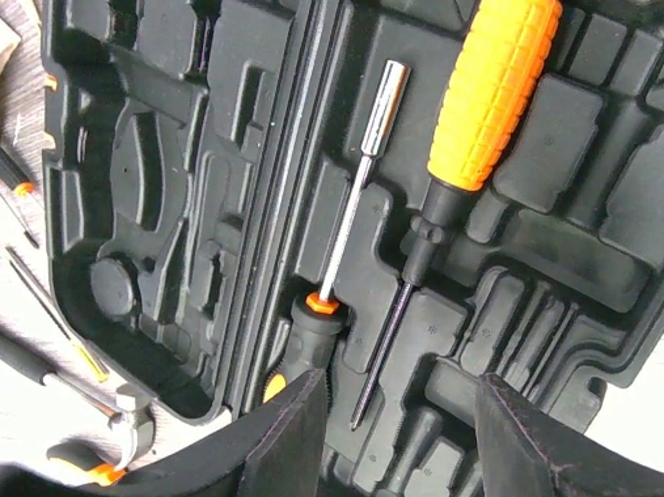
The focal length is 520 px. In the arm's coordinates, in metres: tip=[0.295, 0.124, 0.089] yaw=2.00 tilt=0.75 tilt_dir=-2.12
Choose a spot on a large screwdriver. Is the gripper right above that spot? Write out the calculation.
Large screwdriver: pixel (506, 51)
Going straight down, the gripper lands at: (467, 332)
Gap right in the picture ≈ 0.014 m
Gap up in the picture ≈ 0.094 m
Picture right, in the arm's axes = (cos(yaw), sin(yaw)) = (cos(2.00), sin(2.00)) = (-0.416, 0.909)
Picture up, in the arm's axes = (-sin(yaw), cos(yaw)) = (-0.909, -0.416)
Move = gap right × picture right + gap up × picture up = 0.014 × (-0.416, 0.909) + 0.094 × (-0.909, -0.416) = (-0.091, -0.026) m
Goal = tip + move = (0.295, 0.124) + (-0.091, -0.026) = (0.204, 0.098) m
Distance to move = √((-0.091)² + (-0.026)²) = 0.095 m
Lined up (within 0.02 m)? 0.095 ≥ 0.02, so no
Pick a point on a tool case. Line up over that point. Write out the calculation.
Tool case: pixel (165, 216)
Going straight down, the gripper lands at: (467, 332)
Gap right in the picture ≈ -0.179 m
Gap up in the picture ≈ 0.037 m
Picture right, in the arm's axes = (cos(yaw), sin(yaw)) = (cos(2.00), sin(2.00)) = (-0.416, 0.909)
Picture up, in the arm's axes = (-sin(yaw), cos(yaw)) = (-0.909, -0.416)
Move = gap right × picture right + gap up × picture up = -0.179 × (-0.416, 0.909) + 0.037 × (-0.909, -0.416) = (0.041, -0.178) m
Goal = tip + move = (0.295, 0.124) + (0.041, -0.178) = (0.336, -0.054) m
Distance to move = √(0.041² + (-0.178)²) = 0.183 m
Lined up to begin with (within 0.02 m)? 0.183 ≥ 0.02, so no
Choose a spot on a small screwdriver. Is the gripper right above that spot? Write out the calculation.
Small screwdriver: pixel (318, 319)
Going straight down, the gripper lands at: (467, 332)
Gap right in the picture ≈ -0.066 m
Gap up in the picture ≈ -0.002 m
Picture right, in the arm's axes = (cos(yaw), sin(yaw)) = (cos(2.00), sin(2.00)) = (-0.416, 0.909)
Picture up, in the arm's axes = (-sin(yaw), cos(yaw)) = (-0.909, -0.416)
Move = gap right × picture right + gap up × picture up = -0.066 × (-0.416, 0.909) + (-0.002) × (-0.909, -0.416) = (0.029, -0.059) m
Goal = tip + move = (0.295, 0.124) + (0.029, -0.059) = (0.324, 0.065) m
Distance to move = √(0.029² + (-0.059)²) = 0.066 m
Lined up (within 0.02 m)? 0.066 ≥ 0.02, so no
